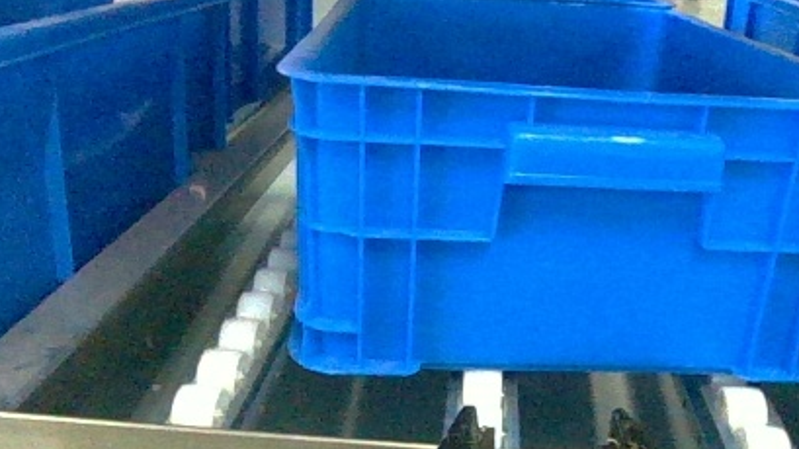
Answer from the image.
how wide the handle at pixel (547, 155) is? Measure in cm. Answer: 2.7
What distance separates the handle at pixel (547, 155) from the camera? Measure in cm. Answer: 35.8
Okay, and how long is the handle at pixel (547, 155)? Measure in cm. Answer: 10.2
